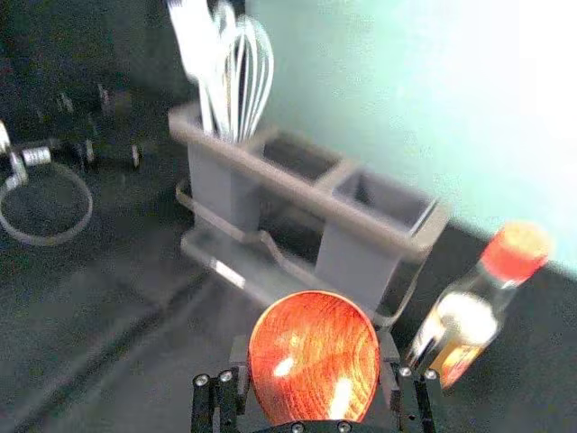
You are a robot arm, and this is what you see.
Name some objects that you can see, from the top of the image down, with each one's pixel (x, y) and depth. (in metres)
gray utensil holder: [224, 191], 0.317 m
gray utensil holder: [350, 262], 0.268 m
bottle with red cap: [470, 313], 0.254 m

